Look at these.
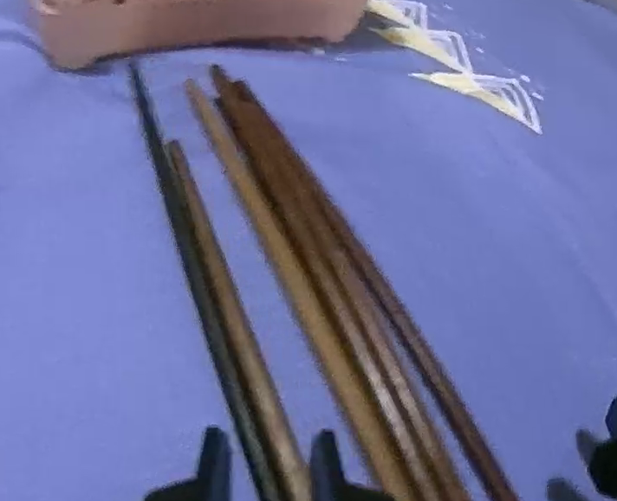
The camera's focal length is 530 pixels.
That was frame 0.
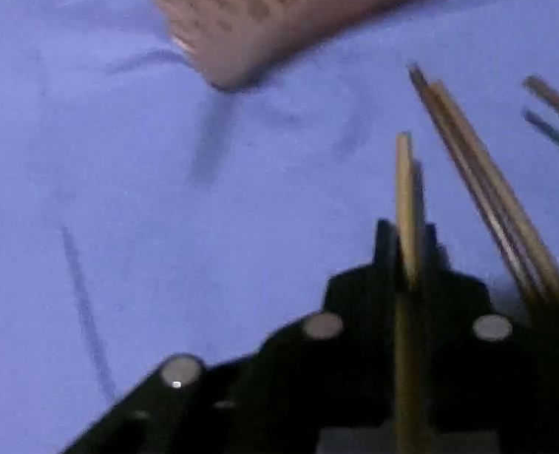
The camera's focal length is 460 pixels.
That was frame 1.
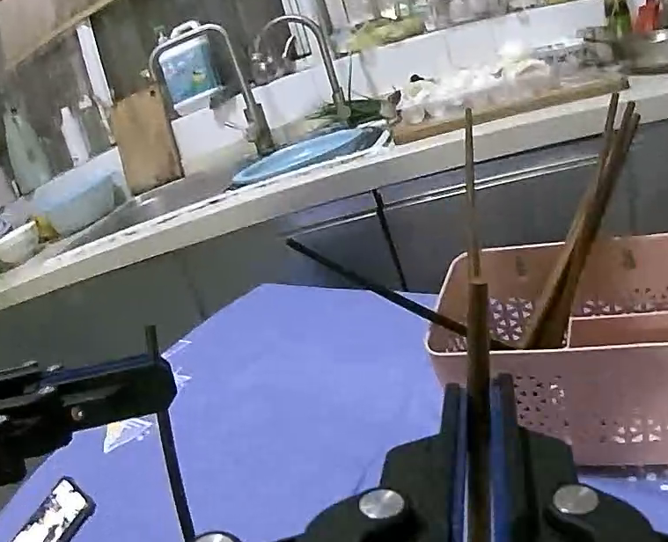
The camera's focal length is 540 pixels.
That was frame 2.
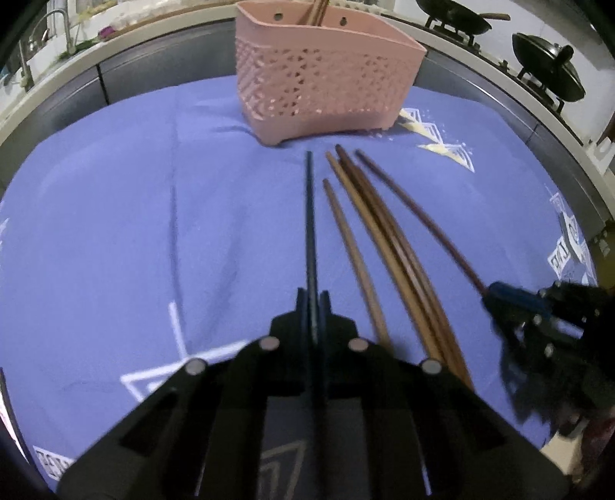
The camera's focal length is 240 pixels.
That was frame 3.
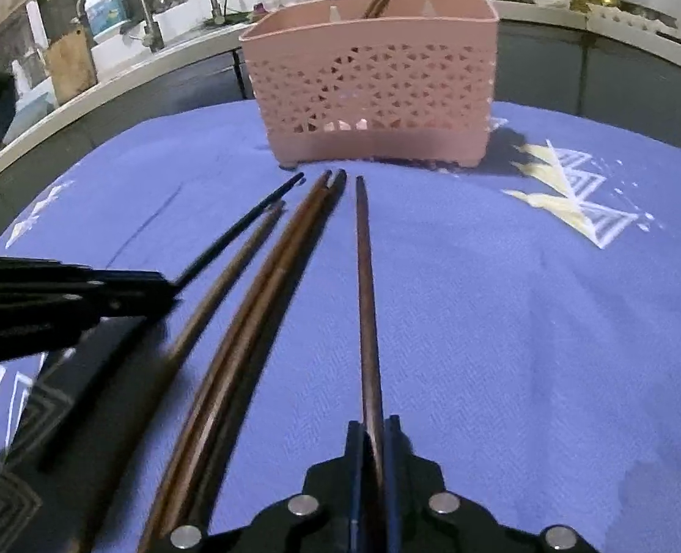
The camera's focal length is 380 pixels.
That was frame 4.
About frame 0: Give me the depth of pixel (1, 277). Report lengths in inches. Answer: roughly 5.1 in
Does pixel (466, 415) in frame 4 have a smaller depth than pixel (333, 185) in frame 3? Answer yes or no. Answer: yes
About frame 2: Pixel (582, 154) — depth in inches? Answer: roughly 28.2 in
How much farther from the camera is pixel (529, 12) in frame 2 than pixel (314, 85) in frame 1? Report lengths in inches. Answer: 36.6 in
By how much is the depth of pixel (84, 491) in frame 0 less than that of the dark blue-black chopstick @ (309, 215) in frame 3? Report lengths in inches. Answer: 2.0 in
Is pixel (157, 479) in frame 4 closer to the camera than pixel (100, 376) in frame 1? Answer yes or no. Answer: yes
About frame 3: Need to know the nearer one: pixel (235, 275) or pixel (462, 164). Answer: pixel (235, 275)
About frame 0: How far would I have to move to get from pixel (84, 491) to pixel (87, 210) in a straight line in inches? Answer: roughly 3.2 in
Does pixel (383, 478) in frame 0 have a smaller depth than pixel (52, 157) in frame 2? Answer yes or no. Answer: yes
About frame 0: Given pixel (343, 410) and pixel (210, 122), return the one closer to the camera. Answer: pixel (343, 410)
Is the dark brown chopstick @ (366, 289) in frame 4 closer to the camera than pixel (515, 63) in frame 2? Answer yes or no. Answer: yes
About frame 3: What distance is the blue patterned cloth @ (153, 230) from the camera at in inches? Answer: roughly 5.2 in
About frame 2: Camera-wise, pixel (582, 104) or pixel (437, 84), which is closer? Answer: pixel (582, 104)
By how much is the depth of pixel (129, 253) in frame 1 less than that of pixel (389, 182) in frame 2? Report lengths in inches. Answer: 25.1 in
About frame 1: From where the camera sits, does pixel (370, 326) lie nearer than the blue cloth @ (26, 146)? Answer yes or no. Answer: yes
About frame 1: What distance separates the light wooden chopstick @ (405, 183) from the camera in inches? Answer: roughly 5.3 in
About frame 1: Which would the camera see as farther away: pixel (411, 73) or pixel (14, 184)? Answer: pixel (14, 184)
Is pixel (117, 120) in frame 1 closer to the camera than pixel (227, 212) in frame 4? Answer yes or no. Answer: yes
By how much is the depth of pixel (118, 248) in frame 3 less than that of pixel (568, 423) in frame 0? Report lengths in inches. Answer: 1.6 in
